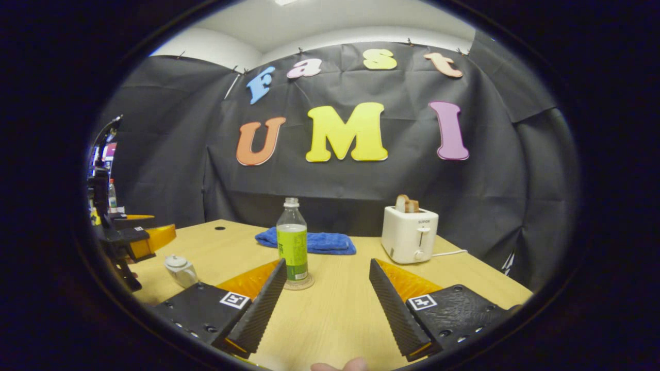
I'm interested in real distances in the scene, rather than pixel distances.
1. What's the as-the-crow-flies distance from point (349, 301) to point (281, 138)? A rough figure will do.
81cm
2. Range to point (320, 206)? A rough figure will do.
69cm
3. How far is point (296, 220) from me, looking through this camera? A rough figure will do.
31cm
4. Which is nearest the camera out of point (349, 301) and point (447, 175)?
point (349, 301)
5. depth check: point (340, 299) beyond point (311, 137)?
no
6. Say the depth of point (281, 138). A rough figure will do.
78cm
